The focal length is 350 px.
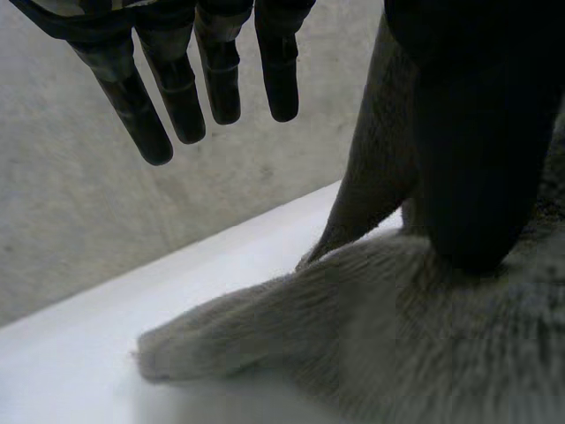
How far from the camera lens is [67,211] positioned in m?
0.514

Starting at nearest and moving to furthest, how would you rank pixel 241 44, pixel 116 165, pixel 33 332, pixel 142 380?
pixel 142 380, pixel 33 332, pixel 116 165, pixel 241 44

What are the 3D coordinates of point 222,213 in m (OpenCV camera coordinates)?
(-0.110, -0.003, 0.632)

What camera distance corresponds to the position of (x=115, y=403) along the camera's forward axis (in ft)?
0.649

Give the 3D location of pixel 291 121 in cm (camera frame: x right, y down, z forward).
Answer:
(1.7, -18.8, 69.6)

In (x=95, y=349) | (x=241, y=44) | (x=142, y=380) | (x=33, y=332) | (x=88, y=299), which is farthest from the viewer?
(x=241, y=44)

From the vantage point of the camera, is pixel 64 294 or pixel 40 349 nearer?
pixel 40 349

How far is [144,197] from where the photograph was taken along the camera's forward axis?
1.858 feet

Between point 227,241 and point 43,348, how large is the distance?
0.254 m

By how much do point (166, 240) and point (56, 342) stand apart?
0.882 ft

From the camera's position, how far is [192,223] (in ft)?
1.986

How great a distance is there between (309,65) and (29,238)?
583mm

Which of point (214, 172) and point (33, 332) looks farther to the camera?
point (214, 172)

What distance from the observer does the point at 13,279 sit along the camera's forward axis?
0.485 meters

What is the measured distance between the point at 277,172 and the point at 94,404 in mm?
528

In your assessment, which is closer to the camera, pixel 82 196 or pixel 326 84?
pixel 82 196

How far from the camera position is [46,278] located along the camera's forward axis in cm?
50.4

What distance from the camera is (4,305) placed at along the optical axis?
48.1cm

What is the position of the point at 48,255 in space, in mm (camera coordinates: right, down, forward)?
(-345, 60, 504)

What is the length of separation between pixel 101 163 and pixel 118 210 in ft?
0.252

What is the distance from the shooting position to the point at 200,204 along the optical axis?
61.2 cm

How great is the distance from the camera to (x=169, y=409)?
0.581 ft

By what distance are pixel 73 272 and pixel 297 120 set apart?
0.481 m
